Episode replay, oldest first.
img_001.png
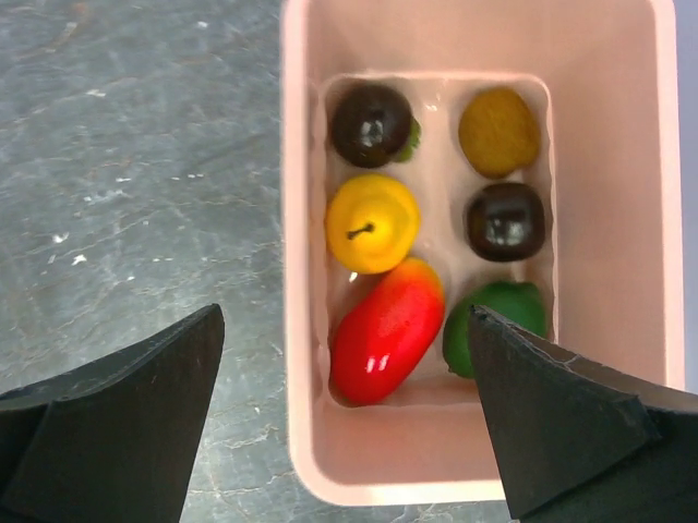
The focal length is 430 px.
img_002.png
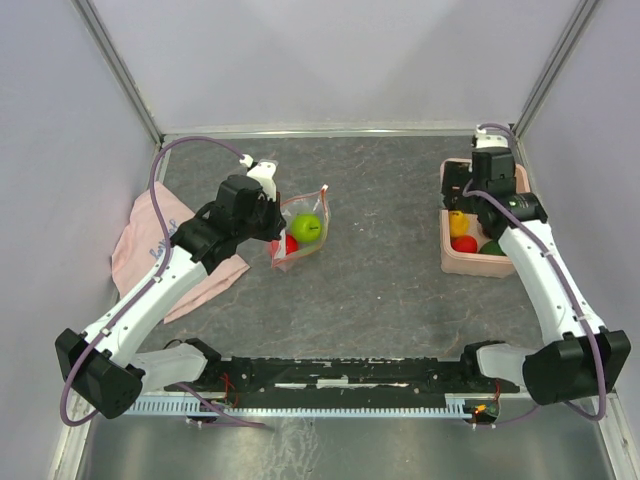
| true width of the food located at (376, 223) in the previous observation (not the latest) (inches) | 2.8 |
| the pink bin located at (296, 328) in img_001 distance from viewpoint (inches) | 8.7 |
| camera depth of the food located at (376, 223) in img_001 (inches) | 11.2 |
